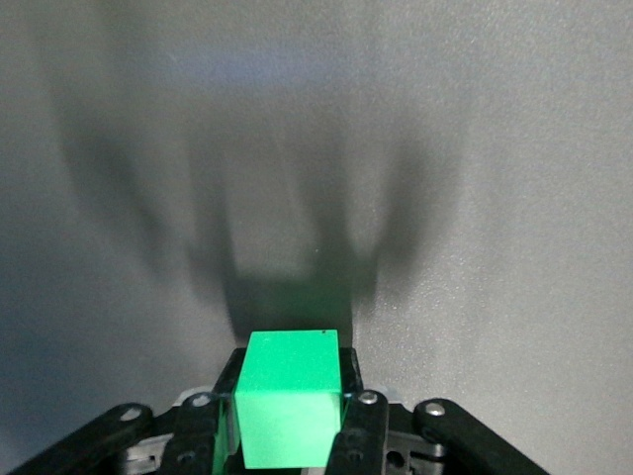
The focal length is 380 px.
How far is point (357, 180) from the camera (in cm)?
13.3
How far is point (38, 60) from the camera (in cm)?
12.8
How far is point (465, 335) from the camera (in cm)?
15.3
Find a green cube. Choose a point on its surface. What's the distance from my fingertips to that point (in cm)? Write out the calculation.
Where the fingertips would meet: at (295, 386), depth ≈ 16.4 cm
Green cube: at (289, 396), depth ≈ 11.7 cm
Forward = object depth - fingertip depth = 11.7 - 16.4 = -4.7 cm
Right of the fingertips ≈ 0.1 cm
Down from the fingertips ≈ -1.5 cm
Straight-line distance = sqrt(forward^2 + right^2 + down^2) = sqrt((-4.7)^2 + 0.1^2 + (-1.5)^2) = 4.9 cm
